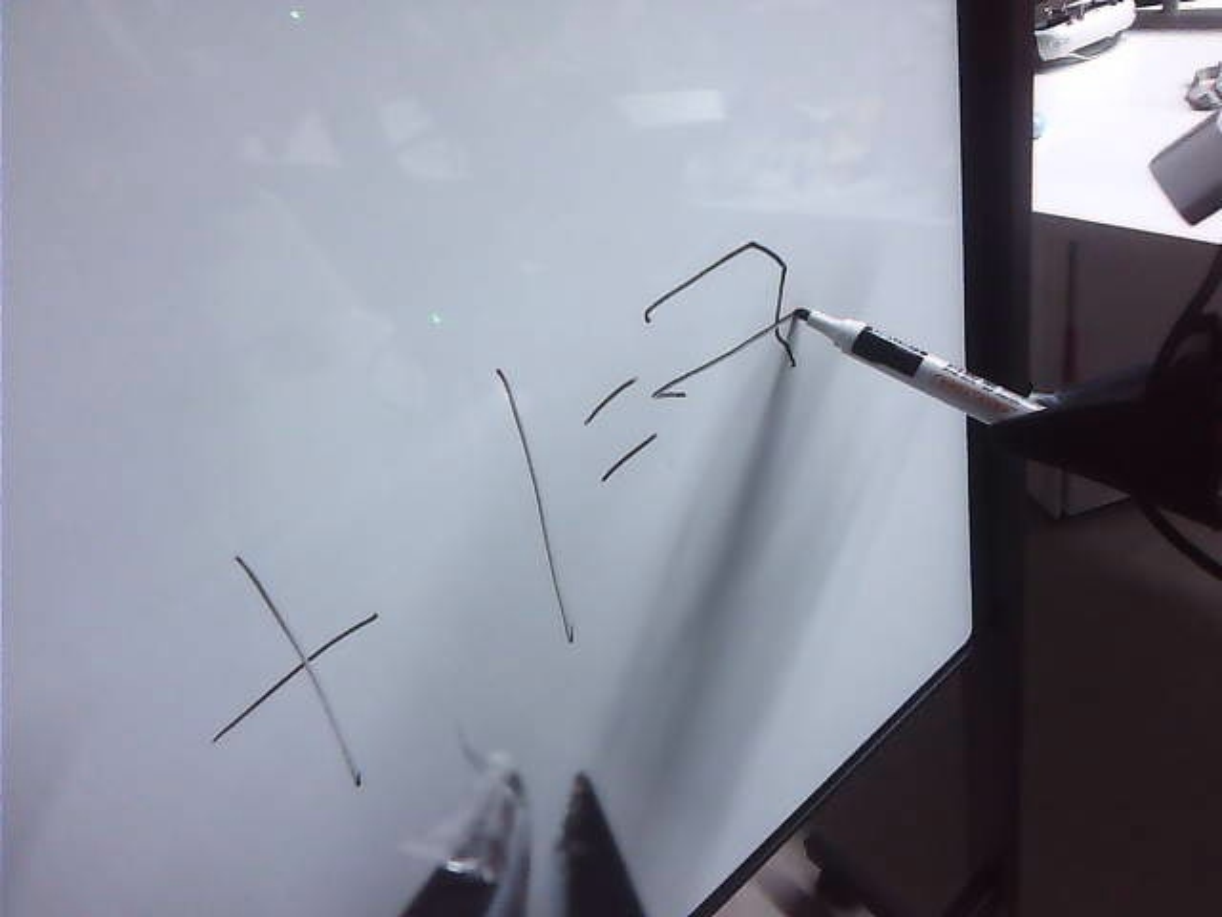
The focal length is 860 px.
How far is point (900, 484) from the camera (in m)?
0.481
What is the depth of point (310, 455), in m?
0.265
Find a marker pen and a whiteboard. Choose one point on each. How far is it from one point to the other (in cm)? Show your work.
Marker pen: pixel (923, 371), depth ≈ 34.4 cm
Whiteboard: pixel (294, 220), depth ≈ 24.0 cm
Offset across the image ≈ 21.1 cm
Depth offset = 34.4 - 24.0 = 10.4 cm
Distance = √(offset across the image² + depth offset²) = √(21.1² + 10.4²) = 23.5 cm
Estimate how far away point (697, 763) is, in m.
0.445
